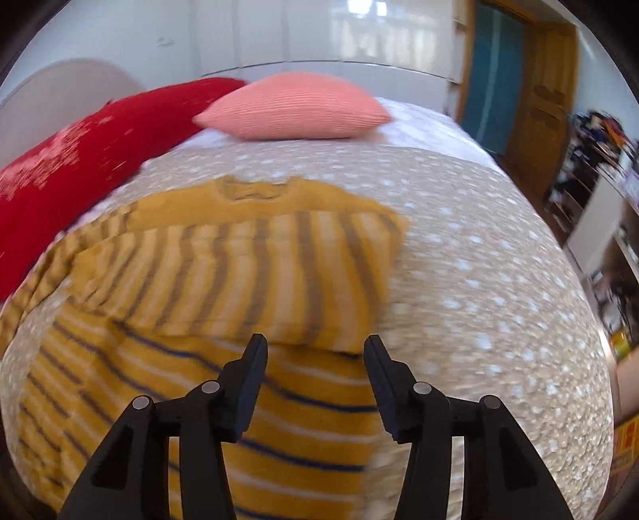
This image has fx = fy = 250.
direct distance the point at column 399, row 435–the sweater seen at column 247, row 271	159 mm
depth of the sweater seen at column 247, row 271	188 mm
more distant: the point at column 451, row 327 or the point at column 149, row 177	the point at column 149, row 177
which farther the point at column 358, row 144 vs the point at column 338, row 313	the point at column 358, row 144
measured depth of the point at column 399, row 210	298 mm
depth to the point at column 399, row 435	59 mm
depth at the point at column 213, row 291	179 mm
